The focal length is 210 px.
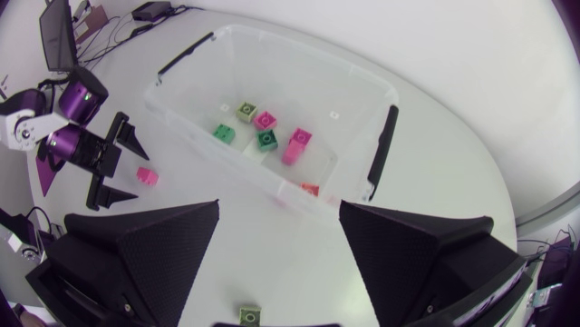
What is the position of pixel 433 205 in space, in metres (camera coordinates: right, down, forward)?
(0.320, 0.111, 0.339)

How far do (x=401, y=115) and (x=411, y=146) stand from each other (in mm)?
87

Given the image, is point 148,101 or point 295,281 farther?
point 295,281

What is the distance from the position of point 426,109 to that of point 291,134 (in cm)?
39.7

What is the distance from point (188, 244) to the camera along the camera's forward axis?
7.1cm

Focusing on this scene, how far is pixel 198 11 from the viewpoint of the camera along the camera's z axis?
0.667 meters

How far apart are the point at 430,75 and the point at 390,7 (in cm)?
22.4

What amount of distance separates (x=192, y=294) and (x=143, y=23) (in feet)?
3.472

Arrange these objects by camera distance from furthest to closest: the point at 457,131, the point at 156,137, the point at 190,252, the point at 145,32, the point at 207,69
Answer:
the point at 145,32, the point at 457,131, the point at 156,137, the point at 207,69, the point at 190,252

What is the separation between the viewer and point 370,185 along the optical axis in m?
0.167

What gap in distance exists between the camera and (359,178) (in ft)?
0.668

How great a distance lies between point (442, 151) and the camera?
0.402 m

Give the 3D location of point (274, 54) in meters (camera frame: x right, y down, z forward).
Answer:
(-0.012, -0.149, 0.285)

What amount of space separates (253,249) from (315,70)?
0.285m

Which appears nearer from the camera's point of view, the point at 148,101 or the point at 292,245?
the point at 148,101

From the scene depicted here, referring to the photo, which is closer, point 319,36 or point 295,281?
point 295,281

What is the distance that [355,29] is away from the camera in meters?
0.484

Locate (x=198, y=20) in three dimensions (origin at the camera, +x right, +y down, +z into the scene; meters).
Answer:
(-0.321, -0.508, 0.624)

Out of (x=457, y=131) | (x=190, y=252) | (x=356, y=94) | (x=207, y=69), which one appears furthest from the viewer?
(x=457, y=131)

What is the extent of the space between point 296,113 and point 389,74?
0.361 metres

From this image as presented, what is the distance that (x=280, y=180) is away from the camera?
0.165 m

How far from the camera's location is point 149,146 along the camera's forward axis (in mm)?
371

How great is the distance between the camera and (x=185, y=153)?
0.369 m
